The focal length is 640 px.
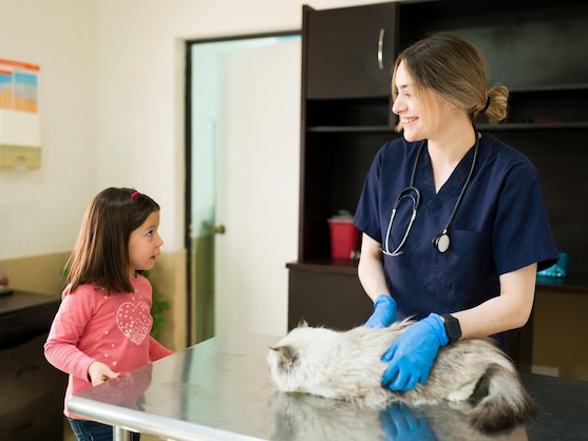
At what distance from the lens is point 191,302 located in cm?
355

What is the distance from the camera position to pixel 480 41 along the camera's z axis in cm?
280

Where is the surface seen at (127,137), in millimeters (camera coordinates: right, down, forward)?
(-913, -454, 3521)

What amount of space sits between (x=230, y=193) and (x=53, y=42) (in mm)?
1170

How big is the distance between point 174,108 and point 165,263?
2.71ft

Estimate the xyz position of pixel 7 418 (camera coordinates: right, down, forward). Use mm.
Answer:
(-1093, 756, 2456)

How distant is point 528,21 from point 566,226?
0.87m

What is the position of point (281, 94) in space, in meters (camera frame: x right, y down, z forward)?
(-0.06, -0.63, 3.21)

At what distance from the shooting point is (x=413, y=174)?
5.13 feet

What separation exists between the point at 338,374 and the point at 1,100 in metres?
2.42

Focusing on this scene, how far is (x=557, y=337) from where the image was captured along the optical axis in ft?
9.11

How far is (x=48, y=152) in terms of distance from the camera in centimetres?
324

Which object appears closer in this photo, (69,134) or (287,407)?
(287,407)

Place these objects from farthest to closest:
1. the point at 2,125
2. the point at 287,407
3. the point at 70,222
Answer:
the point at 70,222
the point at 2,125
the point at 287,407

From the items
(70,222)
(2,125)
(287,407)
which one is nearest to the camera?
(287,407)

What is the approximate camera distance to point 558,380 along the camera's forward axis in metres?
1.36

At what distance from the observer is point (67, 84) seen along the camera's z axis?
335 centimetres

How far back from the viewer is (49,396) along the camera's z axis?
264 centimetres

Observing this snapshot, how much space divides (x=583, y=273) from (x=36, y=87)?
263 cm

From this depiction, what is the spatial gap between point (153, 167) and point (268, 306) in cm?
97

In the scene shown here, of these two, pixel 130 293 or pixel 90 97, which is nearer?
pixel 130 293

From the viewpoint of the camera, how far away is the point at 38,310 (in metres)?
2.62

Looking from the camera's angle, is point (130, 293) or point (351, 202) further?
point (351, 202)
